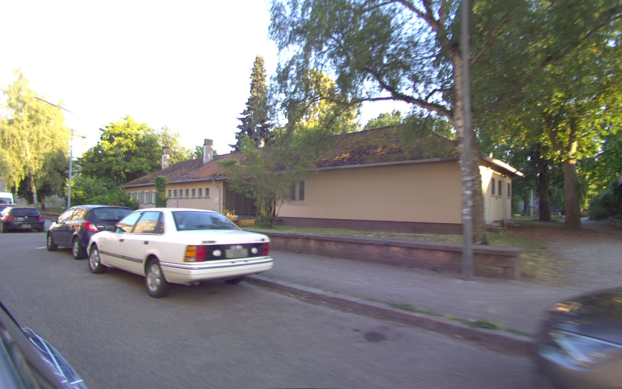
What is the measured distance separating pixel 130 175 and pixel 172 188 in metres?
17.1

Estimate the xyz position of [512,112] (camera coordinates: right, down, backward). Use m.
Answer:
(5.43, -2.07, -8.53)

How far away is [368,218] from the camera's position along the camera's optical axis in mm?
16433

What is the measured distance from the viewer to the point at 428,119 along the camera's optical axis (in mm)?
10990

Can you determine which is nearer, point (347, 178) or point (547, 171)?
point (347, 178)

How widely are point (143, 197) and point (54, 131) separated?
15862 millimetres

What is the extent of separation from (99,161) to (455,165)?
47928 millimetres

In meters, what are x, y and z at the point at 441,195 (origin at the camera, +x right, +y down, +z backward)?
(5.91, 0.09, -14.10)

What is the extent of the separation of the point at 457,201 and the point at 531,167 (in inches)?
495

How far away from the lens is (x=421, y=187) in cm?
1470

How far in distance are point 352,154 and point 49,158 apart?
37.9 m

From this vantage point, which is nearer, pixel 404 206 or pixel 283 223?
pixel 404 206

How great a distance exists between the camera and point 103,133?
42.3 m

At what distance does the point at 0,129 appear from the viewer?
34.2 metres

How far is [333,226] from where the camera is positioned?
17.9 metres

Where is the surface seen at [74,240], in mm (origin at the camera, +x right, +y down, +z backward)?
(-6413, 1250, -8936)

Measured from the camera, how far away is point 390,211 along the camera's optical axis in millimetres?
15647

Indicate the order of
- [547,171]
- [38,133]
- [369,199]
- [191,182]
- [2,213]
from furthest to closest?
1. [38,133]
2. [191,182]
3. [547,171]
4. [2,213]
5. [369,199]

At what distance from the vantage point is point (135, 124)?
44.2 m

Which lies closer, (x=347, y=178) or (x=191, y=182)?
(x=347, y=178)

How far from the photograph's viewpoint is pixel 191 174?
29.2 m

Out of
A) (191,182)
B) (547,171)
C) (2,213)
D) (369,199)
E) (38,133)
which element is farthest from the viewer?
(38,133)

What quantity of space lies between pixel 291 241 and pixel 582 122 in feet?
43.8
